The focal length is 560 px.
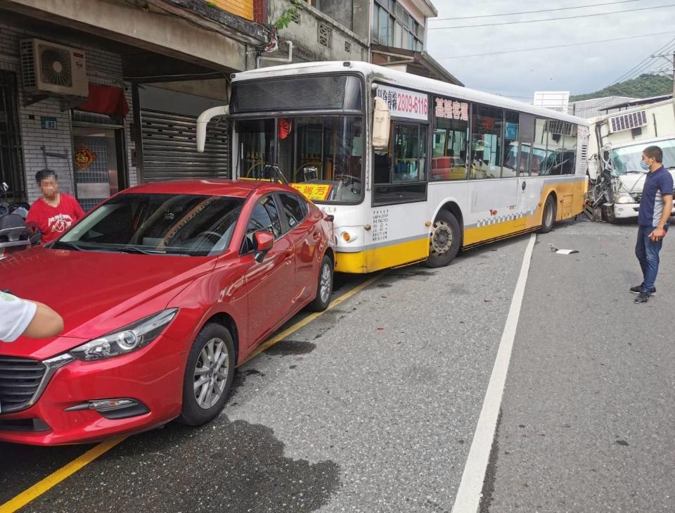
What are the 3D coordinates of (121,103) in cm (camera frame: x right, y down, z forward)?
(-399, -282, 1034)

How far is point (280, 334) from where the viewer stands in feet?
18.8

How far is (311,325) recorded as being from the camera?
19.9 feet

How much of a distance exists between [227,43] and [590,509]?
10.1 metres

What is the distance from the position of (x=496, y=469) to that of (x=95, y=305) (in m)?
2.51

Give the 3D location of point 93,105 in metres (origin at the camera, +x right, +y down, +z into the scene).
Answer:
(-4.27, -2.64, 9.79)

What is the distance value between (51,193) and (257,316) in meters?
2.82

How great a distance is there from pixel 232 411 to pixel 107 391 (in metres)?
1.14

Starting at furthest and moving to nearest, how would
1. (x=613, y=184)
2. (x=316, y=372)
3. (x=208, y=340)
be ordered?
(x=613, y=184) → (x=316, y=372) → (x=208, y=340)

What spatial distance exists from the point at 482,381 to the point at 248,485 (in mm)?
2242

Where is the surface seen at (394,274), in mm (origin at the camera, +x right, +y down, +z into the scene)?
(901, 280, 8898)

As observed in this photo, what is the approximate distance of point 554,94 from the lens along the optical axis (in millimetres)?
28297

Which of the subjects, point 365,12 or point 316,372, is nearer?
point 316,372

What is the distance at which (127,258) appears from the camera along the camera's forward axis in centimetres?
411

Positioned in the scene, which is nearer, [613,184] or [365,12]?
[613,184]

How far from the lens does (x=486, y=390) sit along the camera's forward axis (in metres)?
4.38

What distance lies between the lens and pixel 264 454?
3412mm

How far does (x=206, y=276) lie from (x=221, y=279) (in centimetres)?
13

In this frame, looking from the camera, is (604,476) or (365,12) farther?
(365,12)

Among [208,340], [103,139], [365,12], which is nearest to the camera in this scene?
[208,340]

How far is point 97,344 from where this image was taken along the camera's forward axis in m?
3.04

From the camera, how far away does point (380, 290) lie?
7746 millimetres

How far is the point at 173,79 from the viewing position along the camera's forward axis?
462 inches
